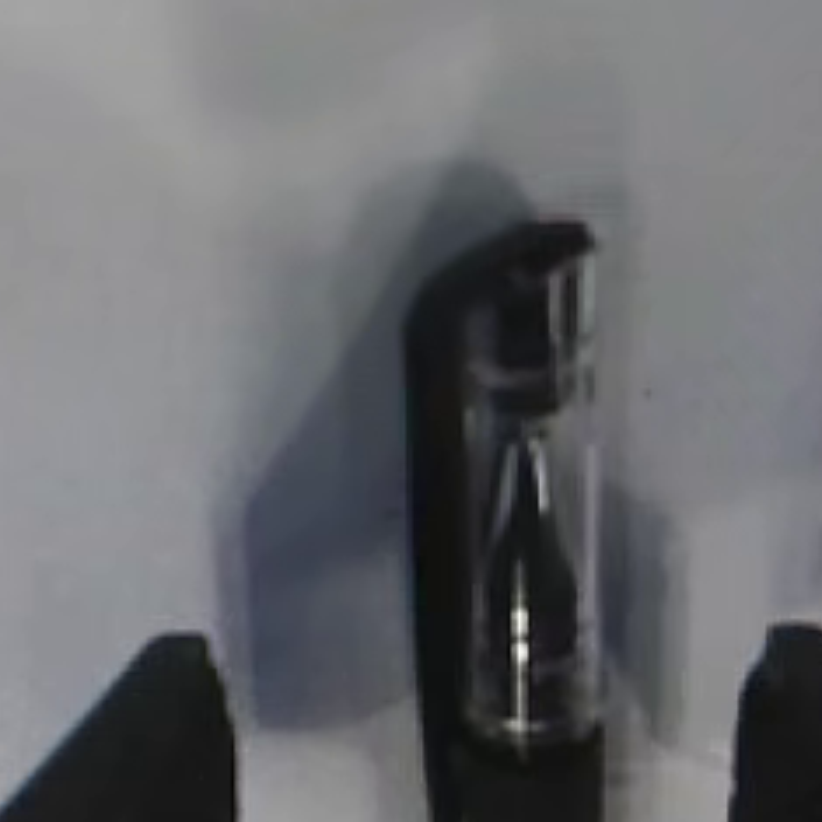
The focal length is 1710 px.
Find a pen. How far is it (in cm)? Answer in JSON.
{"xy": [501, 442], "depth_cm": 11.5}
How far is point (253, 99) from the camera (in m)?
0.11
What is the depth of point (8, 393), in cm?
12.0
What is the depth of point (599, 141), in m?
0.11
